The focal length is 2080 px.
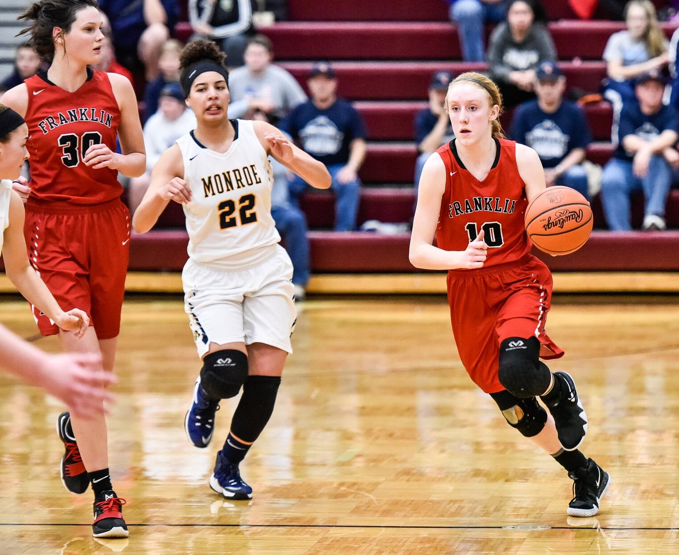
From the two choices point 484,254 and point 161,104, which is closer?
point 484,254

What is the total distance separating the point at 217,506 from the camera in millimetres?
7878

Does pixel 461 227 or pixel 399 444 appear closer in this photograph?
pixel 461 227

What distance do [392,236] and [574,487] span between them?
9.98m

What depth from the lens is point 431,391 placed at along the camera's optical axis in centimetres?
1129

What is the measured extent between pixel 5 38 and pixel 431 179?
15.2 m

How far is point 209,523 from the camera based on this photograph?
7.48m

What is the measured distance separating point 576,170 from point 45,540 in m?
10.6

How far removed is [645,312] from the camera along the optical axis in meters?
15.5

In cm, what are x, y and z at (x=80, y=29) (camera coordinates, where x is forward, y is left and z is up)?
(779, 97, 93)

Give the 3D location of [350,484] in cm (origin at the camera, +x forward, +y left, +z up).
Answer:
(823, -4, -82)

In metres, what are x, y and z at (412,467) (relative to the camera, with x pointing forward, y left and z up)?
(8.63, -0.30, -0.79)

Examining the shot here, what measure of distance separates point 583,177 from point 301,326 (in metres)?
3.33

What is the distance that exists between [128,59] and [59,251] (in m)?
12.6

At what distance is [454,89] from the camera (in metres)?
7.47

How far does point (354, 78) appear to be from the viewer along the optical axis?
2040cm

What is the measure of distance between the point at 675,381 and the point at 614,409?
1152 mm

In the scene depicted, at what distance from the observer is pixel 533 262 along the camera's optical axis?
299 inches

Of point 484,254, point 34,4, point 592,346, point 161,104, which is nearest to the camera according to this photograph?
point 484,254

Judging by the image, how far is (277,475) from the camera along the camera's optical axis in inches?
340

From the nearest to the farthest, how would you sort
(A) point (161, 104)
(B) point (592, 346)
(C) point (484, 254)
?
1. (C) point (484, 254)
2. (B) point (592, 346)
3. (A) point (161, 104)

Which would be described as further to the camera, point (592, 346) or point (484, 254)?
point (592, 346)

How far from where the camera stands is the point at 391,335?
1436 centimetres
